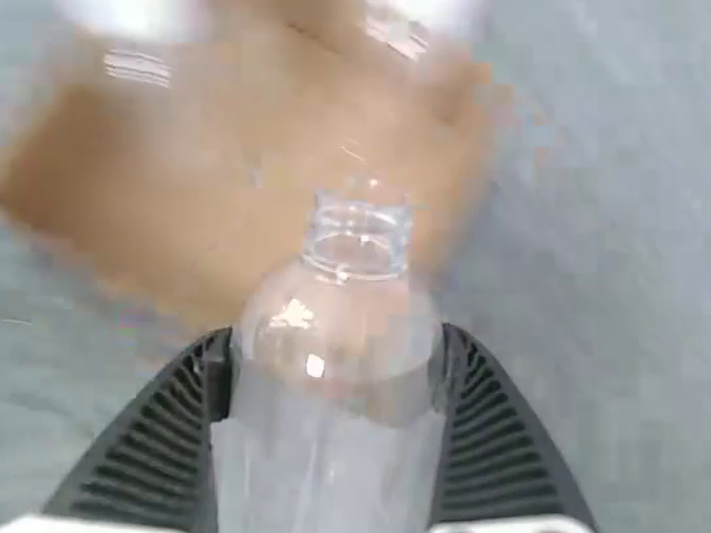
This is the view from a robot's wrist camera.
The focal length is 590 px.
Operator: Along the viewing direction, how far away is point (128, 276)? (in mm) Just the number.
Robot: 273
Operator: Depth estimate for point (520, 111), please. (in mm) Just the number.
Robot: 307
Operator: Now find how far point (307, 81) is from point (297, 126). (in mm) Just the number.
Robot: 24
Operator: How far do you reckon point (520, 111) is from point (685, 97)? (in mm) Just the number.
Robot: 96
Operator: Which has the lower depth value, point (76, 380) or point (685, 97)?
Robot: point (76, 380)
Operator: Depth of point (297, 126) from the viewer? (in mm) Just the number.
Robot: 295
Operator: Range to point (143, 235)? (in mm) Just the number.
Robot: 277
